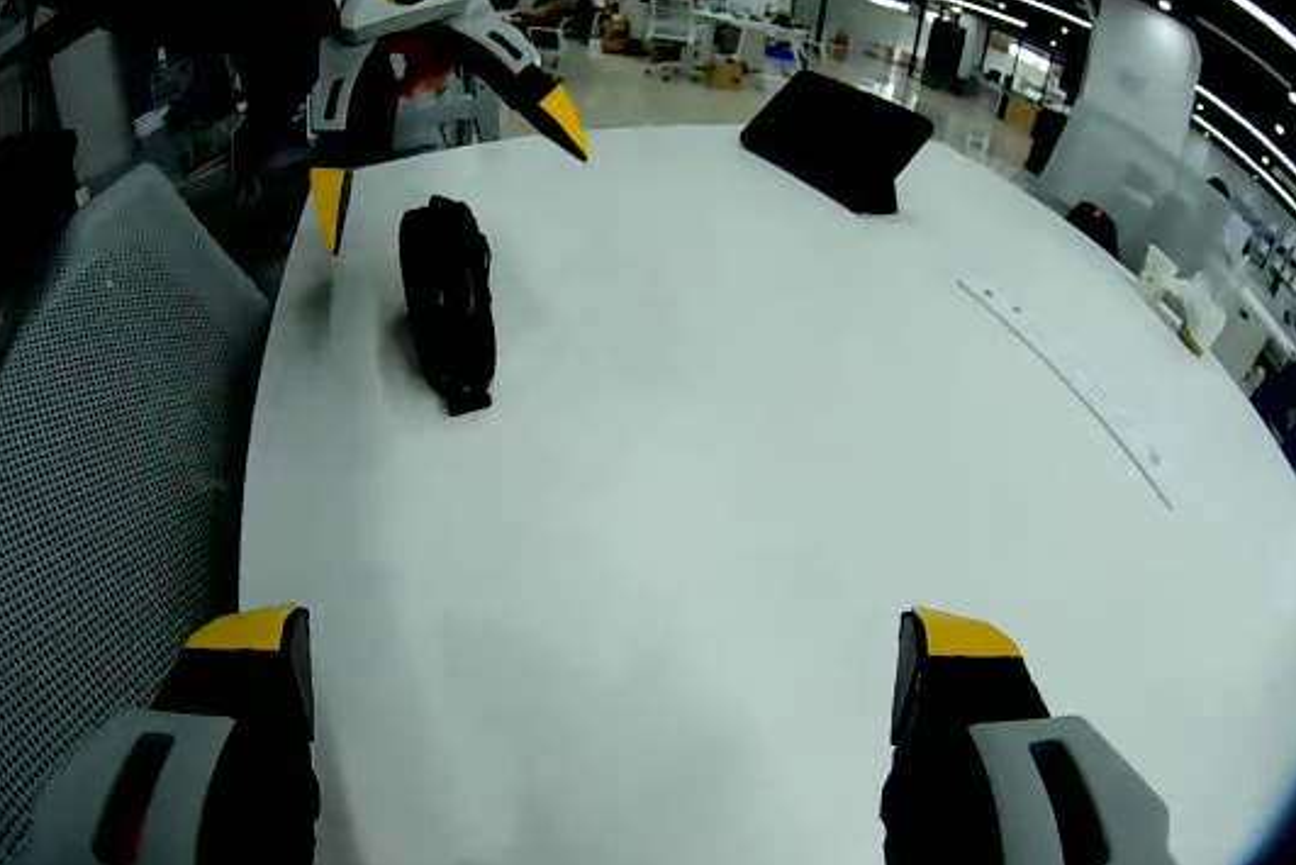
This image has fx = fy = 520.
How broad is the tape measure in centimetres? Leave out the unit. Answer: 4.6
